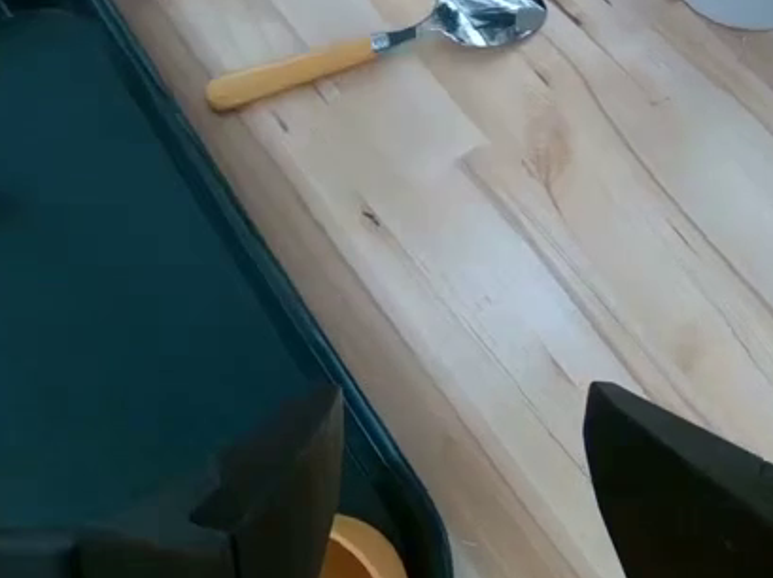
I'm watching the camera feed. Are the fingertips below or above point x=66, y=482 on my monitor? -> above
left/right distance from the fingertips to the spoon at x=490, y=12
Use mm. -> right: 36 mm
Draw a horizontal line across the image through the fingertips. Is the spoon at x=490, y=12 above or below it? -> above
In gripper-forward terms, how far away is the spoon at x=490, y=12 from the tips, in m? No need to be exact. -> 0.27 m
